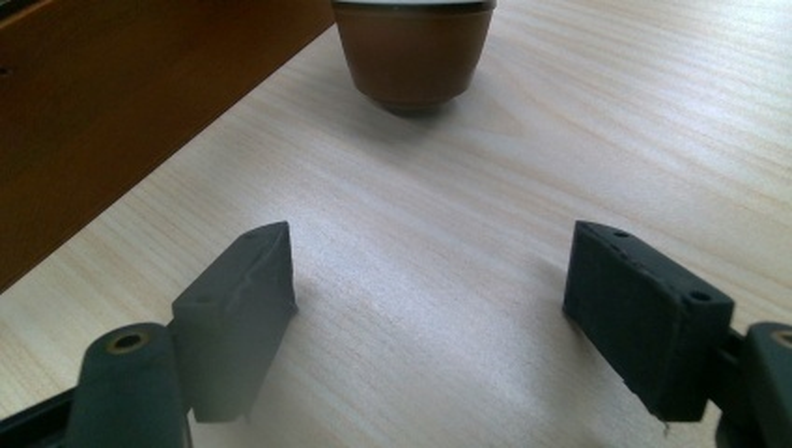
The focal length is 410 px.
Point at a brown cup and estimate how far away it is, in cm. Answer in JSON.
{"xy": [411, 42], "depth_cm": 10.3}
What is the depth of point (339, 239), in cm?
11.5
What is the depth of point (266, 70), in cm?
14.4
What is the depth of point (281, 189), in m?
0.12
